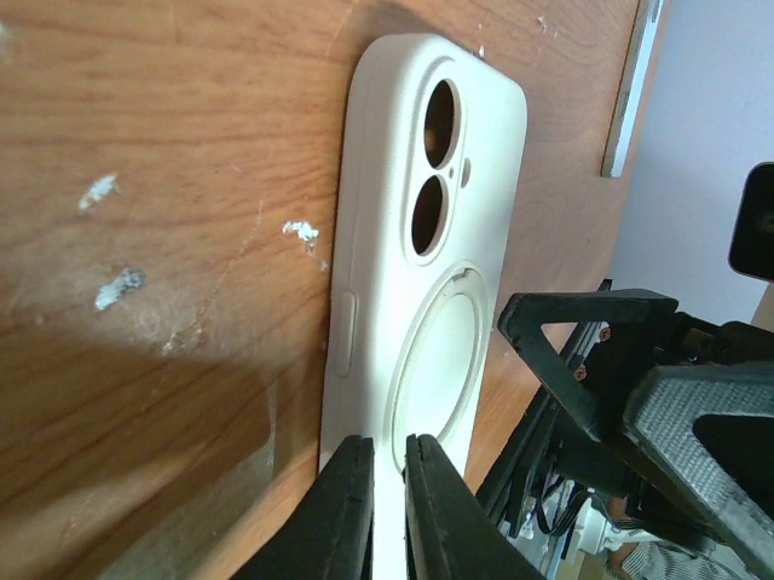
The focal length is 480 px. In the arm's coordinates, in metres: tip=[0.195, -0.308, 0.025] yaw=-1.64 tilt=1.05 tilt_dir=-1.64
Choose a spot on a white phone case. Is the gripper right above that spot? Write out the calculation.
White phone case: pixel (415, 283)
Where the gripper would land: (324, 436)
Gap right in the picture ~ 0.017 m
Gap up in the picture ~ 0.032 m
Picture right, in the arm's axes = (cos(yaw), sin(yaw)) = (cos(-1.64), sin(-1.64)) = (-0.069, -0.998)
Picture up, in the arm's axes = (-sin(yaw), cos(yaw)) = (0.998, -0.069)
Move = gap right * picture right + gap up * picture up = 0.017 * (-0.069, -0.998) + 0.032 * (0.998, -0.069) = (0.031, -0.019) m
New position = tip + move = (0.195, -0.308) + (0.031, -0.019) = (0.226, -0.327) m
Distance to move = sqrt(0.031**2 + (-0.019)**2) = 0.036 m
Lined up (within 0.02 m)? 0.036 >= 0.02, so no
